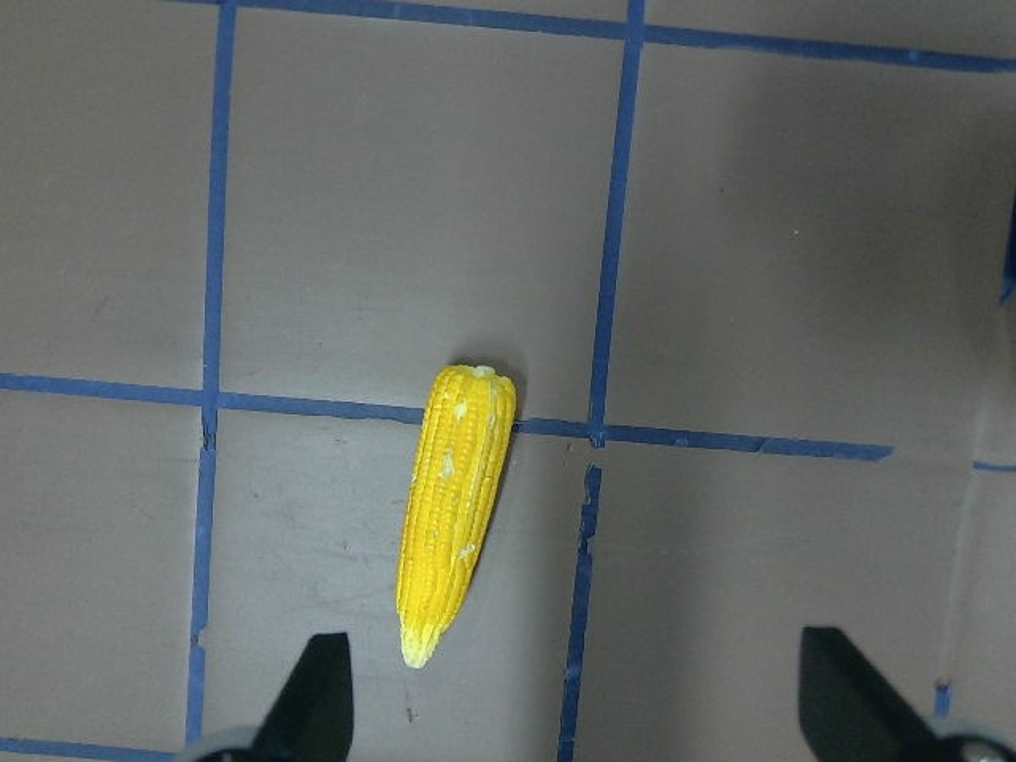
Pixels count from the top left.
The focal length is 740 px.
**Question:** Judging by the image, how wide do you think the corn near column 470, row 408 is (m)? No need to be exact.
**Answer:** 0.05

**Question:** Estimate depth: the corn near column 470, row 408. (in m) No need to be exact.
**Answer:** 0.41

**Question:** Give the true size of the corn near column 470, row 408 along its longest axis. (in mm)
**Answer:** 184

